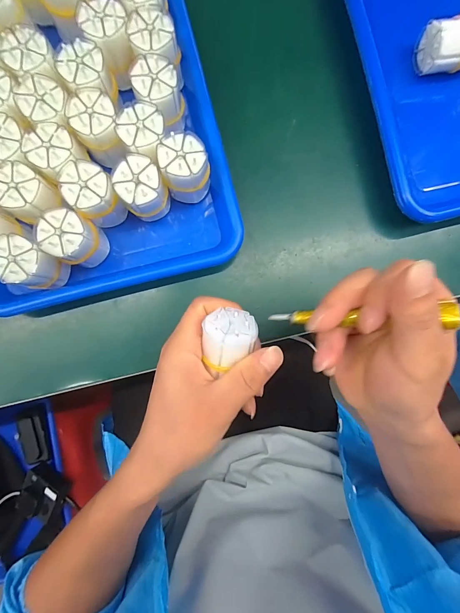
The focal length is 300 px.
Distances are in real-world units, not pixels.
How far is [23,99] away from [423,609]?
478mm

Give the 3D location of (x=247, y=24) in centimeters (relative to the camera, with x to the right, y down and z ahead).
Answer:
(1.8, -29.0, 31.4)

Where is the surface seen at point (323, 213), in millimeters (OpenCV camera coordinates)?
(93, -93, 306)

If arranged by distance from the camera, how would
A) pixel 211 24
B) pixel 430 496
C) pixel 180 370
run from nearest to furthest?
pixel 180 370, pixel 430 496, pixel 211 24

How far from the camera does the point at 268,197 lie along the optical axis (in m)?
0.30

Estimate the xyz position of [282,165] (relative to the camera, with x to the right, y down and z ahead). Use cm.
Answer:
(5.3, -14.2, 30.5)

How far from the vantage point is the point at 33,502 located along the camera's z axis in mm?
538

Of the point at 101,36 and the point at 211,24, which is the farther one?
the point at 211,24

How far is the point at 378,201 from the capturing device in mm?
309

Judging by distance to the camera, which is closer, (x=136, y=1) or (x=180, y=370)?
(x=180, y=370)

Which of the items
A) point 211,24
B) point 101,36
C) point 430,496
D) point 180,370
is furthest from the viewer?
point 211,24

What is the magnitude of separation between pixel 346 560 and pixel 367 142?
40.8 cm

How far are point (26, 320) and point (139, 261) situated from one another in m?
0.12

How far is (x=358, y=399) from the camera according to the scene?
0.729 ft

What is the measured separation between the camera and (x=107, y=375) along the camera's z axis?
0.30 m

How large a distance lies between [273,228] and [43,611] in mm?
385

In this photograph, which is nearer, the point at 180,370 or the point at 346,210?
the point at 180,370

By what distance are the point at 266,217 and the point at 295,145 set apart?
0.259ft

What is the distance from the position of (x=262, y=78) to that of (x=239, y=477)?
17.58 inches

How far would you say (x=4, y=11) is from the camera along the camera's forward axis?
245 mm

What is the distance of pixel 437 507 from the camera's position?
280mm

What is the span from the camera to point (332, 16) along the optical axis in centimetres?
31.8

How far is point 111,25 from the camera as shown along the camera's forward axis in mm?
244
